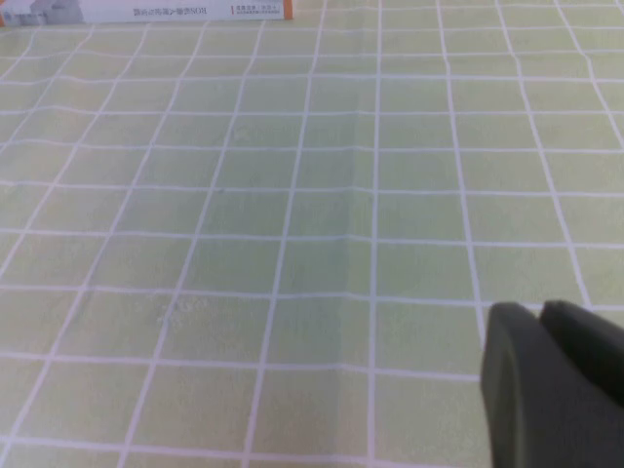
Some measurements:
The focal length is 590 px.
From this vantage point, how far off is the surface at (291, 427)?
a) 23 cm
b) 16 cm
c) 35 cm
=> a
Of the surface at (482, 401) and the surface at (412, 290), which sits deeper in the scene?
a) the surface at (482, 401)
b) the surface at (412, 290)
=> b
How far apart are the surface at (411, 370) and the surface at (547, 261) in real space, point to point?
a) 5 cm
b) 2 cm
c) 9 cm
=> c
